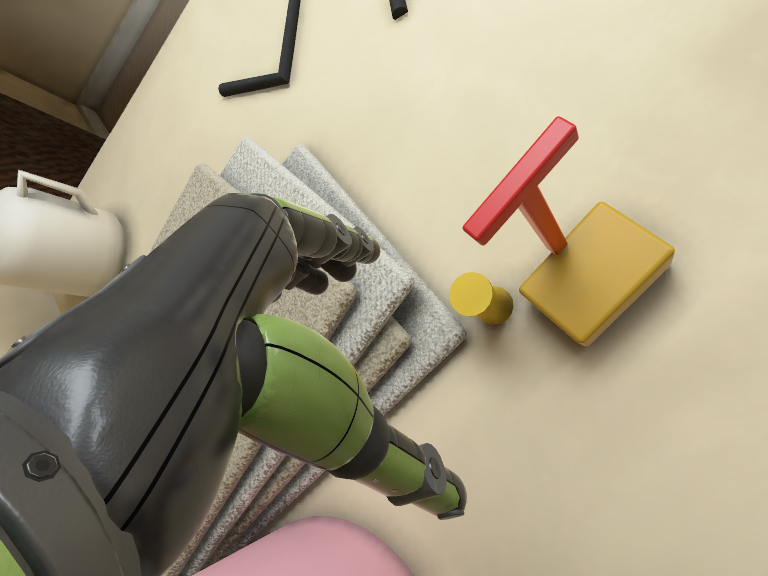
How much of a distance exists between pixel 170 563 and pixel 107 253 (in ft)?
3.527

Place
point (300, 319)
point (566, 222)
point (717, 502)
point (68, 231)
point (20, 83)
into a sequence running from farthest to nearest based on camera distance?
point (20, 83) > point (68, 231) > point (300, 319) > point (566, 222) > point (717, 502)

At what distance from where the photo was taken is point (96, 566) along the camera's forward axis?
5.6cm

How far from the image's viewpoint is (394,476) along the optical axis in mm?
130

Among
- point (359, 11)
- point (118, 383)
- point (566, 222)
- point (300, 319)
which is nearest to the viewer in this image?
point (118, 383)

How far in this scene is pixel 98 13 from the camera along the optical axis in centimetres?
252.1

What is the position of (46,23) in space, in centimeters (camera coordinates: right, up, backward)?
(-187.4, 146.8, -241.3)

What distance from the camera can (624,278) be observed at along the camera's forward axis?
0.437 meters

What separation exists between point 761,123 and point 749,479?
0.360 meters

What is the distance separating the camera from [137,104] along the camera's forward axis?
43.68 inches

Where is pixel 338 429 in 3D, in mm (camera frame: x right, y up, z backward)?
(-11, -35, -108)

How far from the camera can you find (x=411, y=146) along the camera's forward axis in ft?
2.198

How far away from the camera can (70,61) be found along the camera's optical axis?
258.6 centimetres

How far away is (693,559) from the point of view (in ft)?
1.389

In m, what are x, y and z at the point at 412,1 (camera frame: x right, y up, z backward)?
(0.047, 0.473, -0.718)

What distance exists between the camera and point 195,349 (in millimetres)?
81

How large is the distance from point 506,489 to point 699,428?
0.214m

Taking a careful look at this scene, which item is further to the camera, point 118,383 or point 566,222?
point 566,222

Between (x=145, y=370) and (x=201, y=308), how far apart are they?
0.060 ft

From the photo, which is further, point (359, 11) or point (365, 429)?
point (359, 11)

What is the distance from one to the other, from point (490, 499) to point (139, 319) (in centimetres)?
54.0

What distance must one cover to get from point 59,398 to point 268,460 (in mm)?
595

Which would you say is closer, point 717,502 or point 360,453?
point 360,453
